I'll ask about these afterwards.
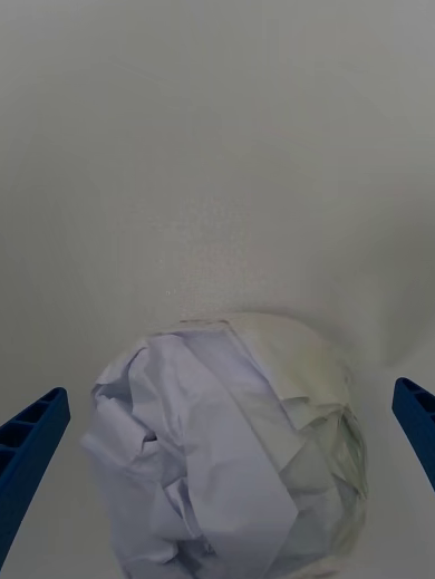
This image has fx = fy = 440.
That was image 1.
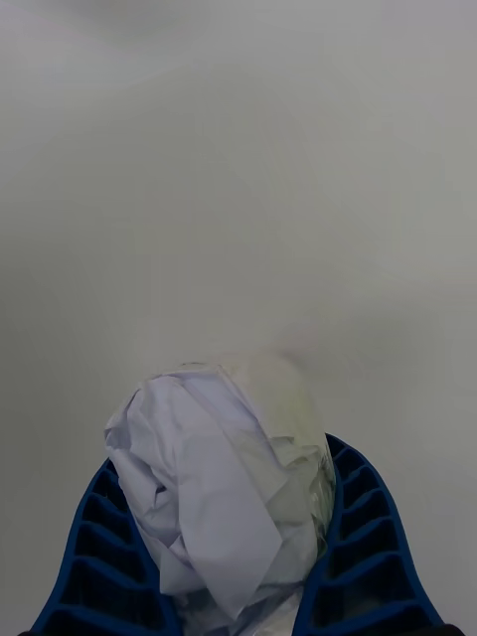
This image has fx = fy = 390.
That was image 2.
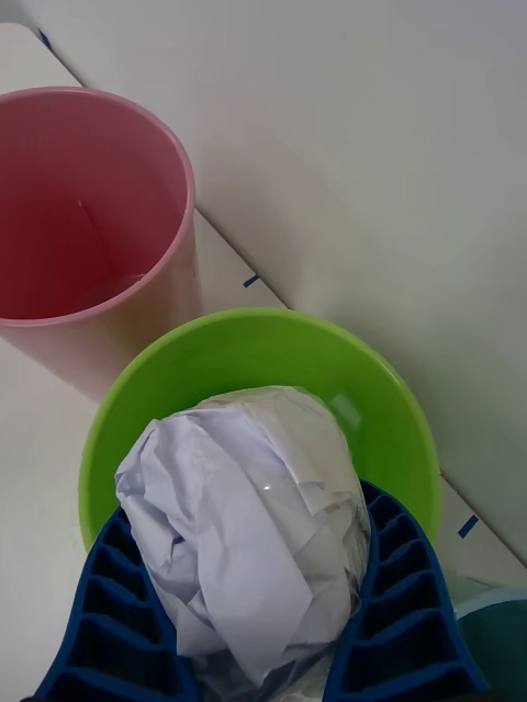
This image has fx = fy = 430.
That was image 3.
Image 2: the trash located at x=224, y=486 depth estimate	0.082 metres
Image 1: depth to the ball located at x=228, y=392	0.090 metres
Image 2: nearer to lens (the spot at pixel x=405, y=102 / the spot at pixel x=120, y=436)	the spot at pixel x=120, y=436
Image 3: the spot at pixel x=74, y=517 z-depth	0.390 metres
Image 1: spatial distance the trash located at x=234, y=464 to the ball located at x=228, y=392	0.014 metres
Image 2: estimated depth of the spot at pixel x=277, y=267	0.194 metres
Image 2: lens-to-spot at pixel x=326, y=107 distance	0.204 metres
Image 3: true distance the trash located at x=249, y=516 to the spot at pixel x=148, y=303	0.171 metres
